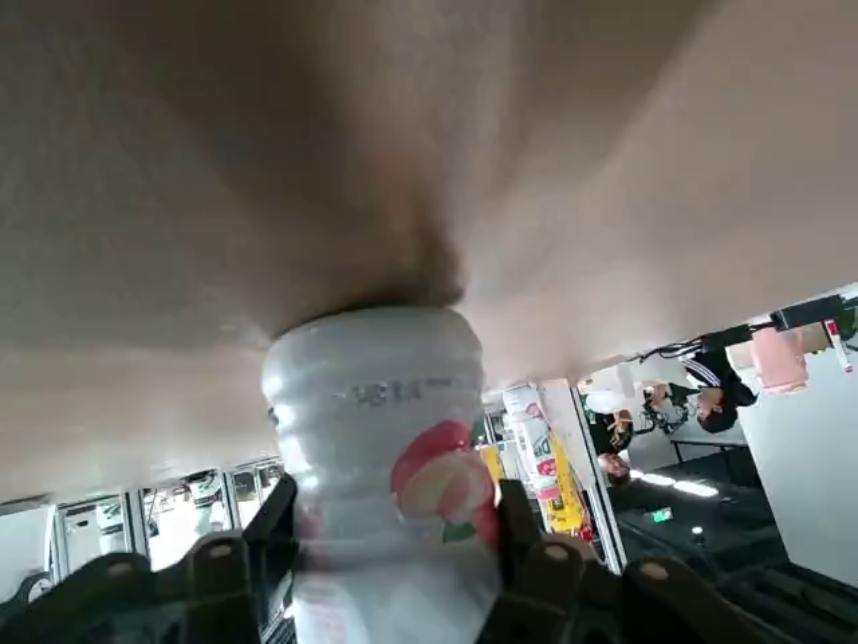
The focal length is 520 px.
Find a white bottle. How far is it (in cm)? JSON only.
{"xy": [370, 389], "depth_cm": 11.2}
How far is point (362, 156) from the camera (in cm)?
6.4
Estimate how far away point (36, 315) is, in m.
0.09
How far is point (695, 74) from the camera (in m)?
0.06
